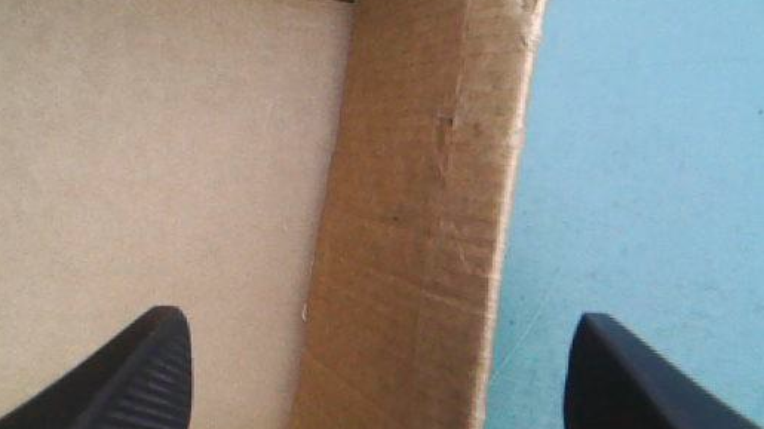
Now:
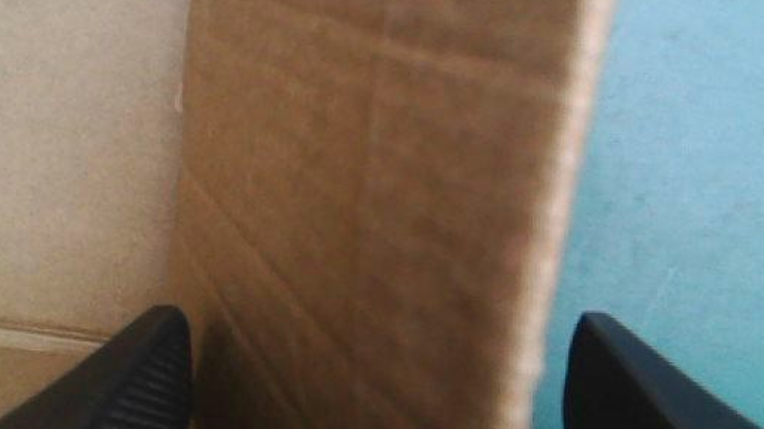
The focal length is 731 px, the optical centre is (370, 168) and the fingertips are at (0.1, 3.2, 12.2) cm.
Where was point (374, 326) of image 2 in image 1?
[420, 412]
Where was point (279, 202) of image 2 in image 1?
[372, 364]
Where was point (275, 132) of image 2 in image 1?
[370, 329]
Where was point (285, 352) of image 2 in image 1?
out of view
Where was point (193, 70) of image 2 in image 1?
[317, 297]
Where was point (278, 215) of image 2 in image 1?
[371, 371]
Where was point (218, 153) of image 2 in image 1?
[333, 342]
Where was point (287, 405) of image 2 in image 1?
out of view
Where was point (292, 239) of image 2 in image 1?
[379, 381]
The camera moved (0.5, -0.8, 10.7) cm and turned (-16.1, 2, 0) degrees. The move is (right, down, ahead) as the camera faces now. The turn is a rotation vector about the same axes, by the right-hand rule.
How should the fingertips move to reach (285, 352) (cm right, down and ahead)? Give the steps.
Match in image 1: out of view, so can't triangulate
Depth by eye ≈ 10.5 cm
Right of the camera = (x - centre x) · depth / focal length = (285 - 370) · 10.5 / 731 = -1.2 cm
Down from the camera = (y - centre y) · depth / focal length = (352 - 168) · 10.5 / 731 = 2.6 cm
Offset = (right, down, depth) - fingertips = (-1.2, 2.6, 10.5) - (0.1, 3.2, 12.2) = (-1.3, -0.6, -1.7) cm
Would the fingertips close on that exact spot? maybe
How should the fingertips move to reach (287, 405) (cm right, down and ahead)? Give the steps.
Match in image 1: out of view, so can't triangulate
Depth by eye ≈ 10.4 cm
Right of the camera = (x - centre x) · depth / focal length = (287 - 370) · 10.4 / 731 = -1.2 cm
Down from the camera = (y - centre y) · depth / focal length = (405 - 168) · 10.4 / 731 = 3.4 cm
Offset = (right, down, depth) - fingertips = (-1.2, 3.4, 10.4) - (0.1, 3.2, 12.2) = (-1.3, 0.2, -1.8) cm
Would the fingertips close on that exact spot? yes
